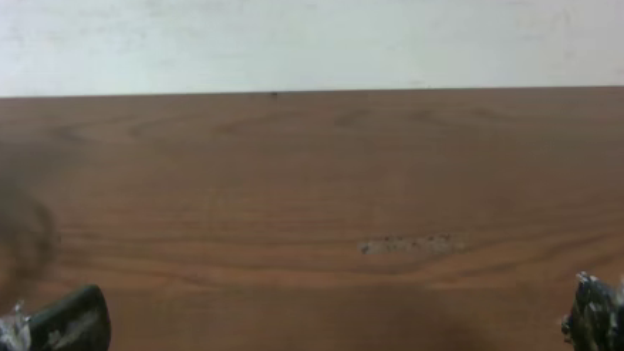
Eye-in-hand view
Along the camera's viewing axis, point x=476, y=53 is 58 centimeters out.
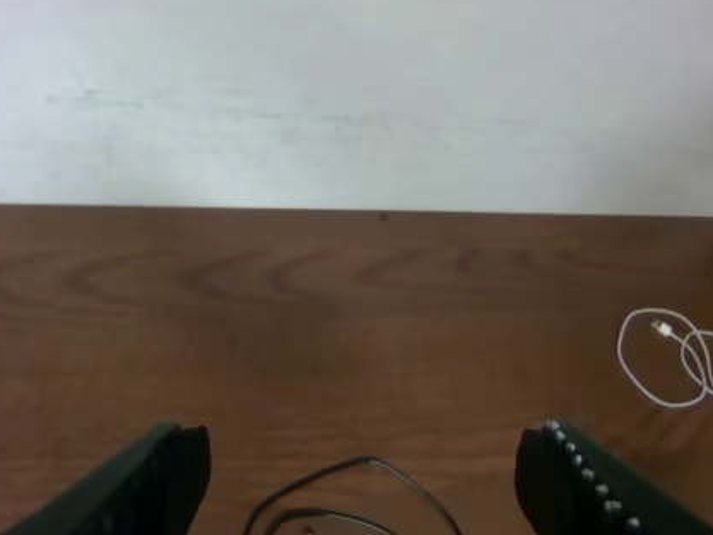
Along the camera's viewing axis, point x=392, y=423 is 56 centimeters out.
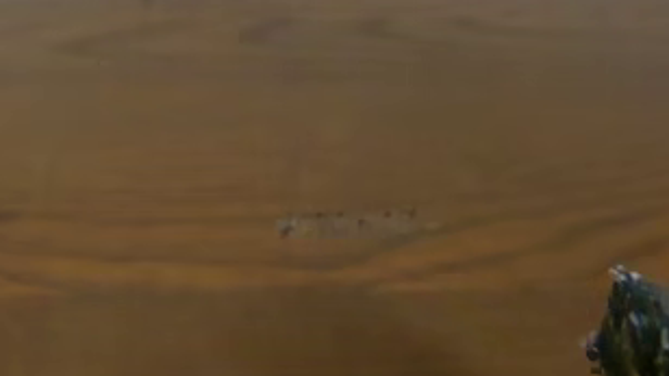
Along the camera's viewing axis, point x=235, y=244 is 35 centimeters out.
